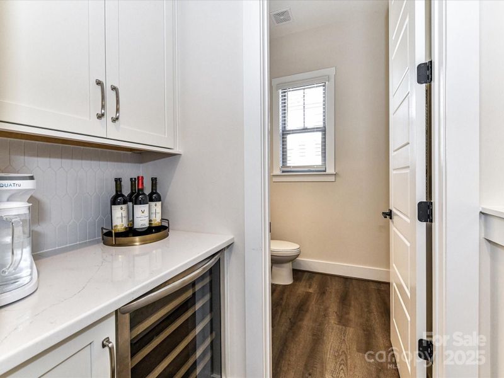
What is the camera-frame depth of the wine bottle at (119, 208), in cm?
116.7
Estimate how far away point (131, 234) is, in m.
1.127
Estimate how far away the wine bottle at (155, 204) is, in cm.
129.0
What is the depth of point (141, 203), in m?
1.193
